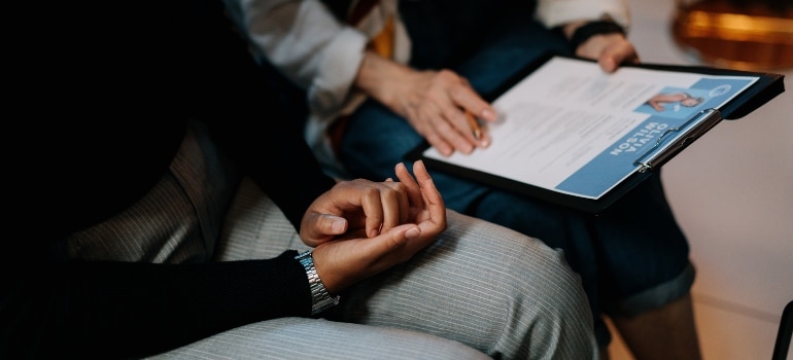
So how far away from us is the wristwatch at (316, 285) in this picture, in millimeters?
Answer: Approximately 1008 mm.
Give the depth of the white document relative to the camera. I need it in millimeters.
Answer: 1124 mm, roughly.
How far is the clipboard from where the picture was taken, in millimeters?
Answer: Roughly 1019 mm from the viewpoint.
From the camera, how far is the black clipboard clip, in millimeters?
Answer: The black clipboard clip sits about 1016 mm away.
What's the z-distance of the spot at pixel (341, 19) from the camera, in millimeters?
Answer: 1353 mm, roughly.
How far is the spot at pixel (289, 18) from me, looking through this camera, in millimeters?
Answer: The spot at pixel (289, 18) sits about 1308 mm away.
Estimate how far from the lens the spot at pixel (442, 141) is. I need it in millimeters.
Answer: The depth is 1198 mm.
